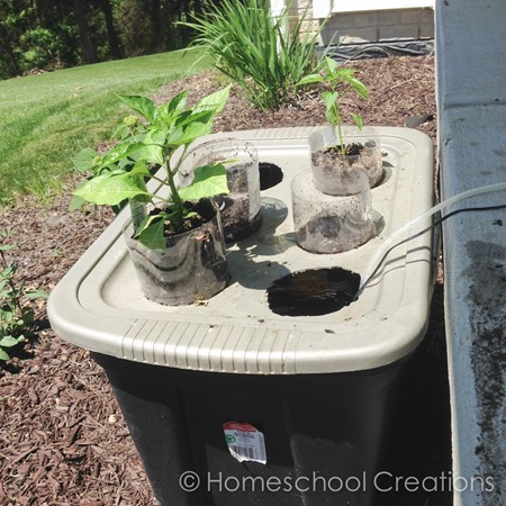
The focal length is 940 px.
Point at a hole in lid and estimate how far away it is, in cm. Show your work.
Position in the image: (313, 291)
Endpoints: (268, 299), (359, 283)
Apparent size = sqrt((359 - 268)**2 + (299 - 283)**2) = 92 px
Real size ~ 11.2 cm
Depth = focal length * real size / apparent size = 940 * 11.2 / 92 = 114.4 cm
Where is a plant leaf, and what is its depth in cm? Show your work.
Position in the image: (206, 182)
Endpoints: (181, 197), (226, 171)
Apparent size = sqrt((226 - 181)**2 + (197 - 171)**2) = 52 px
Real size ~ 5.9 cm
Depth = focal length * real size / apparent size = 940 * 5.9 / 52 = 106.7 cm
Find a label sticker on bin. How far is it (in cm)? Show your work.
Position in the image: (244, 442)
Endpoints: (225, 423), (265, 462)
Apparent size = sqrt((265 - 225)**2 + (462 - 423)**2) = 56 px
Real size ~ 6.9 cm
Depth = focal length * real size / apparent size = 940 * 6.9 / 56 = 115.8 cm
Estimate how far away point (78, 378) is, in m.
1.56
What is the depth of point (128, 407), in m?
1.16
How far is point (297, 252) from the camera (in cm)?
123.0
